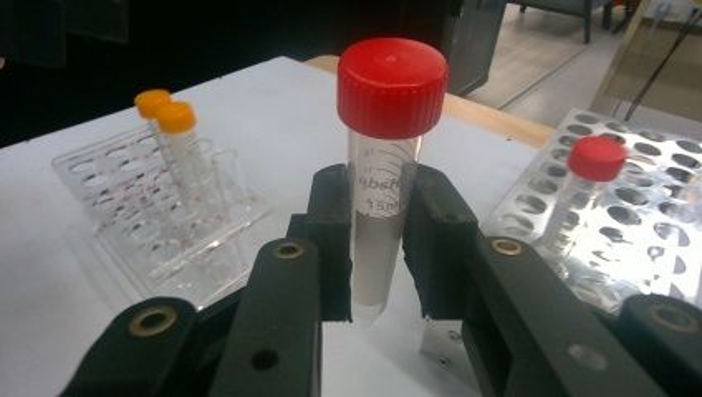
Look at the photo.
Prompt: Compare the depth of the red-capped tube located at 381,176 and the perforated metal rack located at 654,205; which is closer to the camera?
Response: The red-capped tube.

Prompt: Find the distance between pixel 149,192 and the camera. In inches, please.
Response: 9.3 in.

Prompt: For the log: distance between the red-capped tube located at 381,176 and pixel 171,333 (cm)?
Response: 4.5 cm.

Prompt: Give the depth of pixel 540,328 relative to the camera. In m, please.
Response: 0.049 m.

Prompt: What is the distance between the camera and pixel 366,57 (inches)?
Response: 2.4 in.

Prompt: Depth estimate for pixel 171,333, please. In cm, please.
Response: 5.1 cm.

